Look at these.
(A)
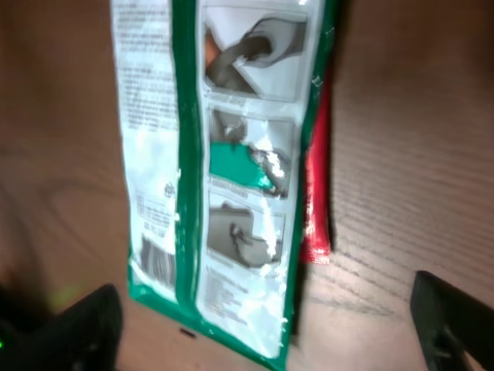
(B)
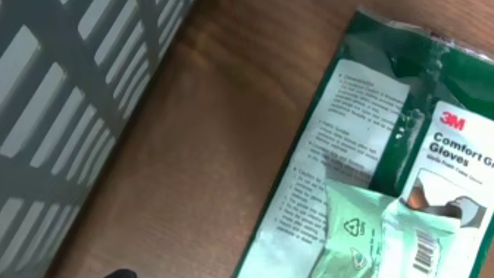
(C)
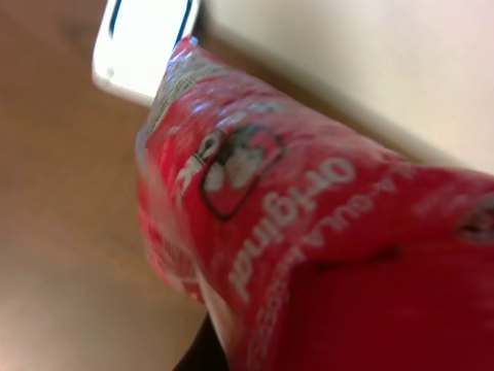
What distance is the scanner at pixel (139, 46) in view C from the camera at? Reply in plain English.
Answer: Approximately 13.8in.
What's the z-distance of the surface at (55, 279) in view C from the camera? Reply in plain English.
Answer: It's about 13.8in away.
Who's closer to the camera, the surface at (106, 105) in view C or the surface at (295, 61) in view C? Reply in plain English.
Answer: The closer one is the surface at (106, 105) in view C.
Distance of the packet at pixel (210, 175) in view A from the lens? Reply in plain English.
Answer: The packet at pixel (210, 175) in view A sits about 7.4in away.
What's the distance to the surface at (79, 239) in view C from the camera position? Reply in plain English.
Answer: 14.3in, roughly.
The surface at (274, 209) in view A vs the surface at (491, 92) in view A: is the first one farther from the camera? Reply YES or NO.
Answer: YES
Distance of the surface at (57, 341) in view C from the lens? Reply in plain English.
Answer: Roughly 13.5in from the viewpoint.
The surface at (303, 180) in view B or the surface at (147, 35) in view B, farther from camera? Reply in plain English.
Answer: Farther: the surface at (303, 180) in view B
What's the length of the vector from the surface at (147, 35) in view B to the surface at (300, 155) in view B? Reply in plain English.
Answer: It's about 4.7in.
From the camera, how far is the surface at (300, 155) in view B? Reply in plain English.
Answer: 11.4in from the camera.
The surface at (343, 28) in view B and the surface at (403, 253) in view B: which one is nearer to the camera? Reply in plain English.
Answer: The surface at (403, 253) in view B is the nearer one.
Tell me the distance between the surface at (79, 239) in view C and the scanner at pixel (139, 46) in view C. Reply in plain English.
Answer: Straight line: 8.6in.
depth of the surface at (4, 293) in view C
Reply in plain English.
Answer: It's 13.2in away.
